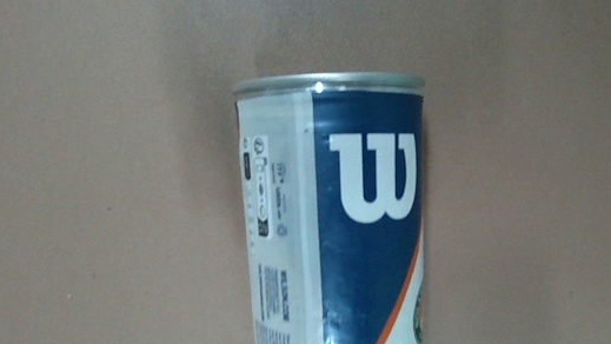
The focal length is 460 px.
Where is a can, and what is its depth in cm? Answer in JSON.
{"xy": [338, 285], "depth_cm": 16.2}
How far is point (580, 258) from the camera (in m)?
0.236
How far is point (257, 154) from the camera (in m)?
0.163
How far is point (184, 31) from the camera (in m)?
0.214
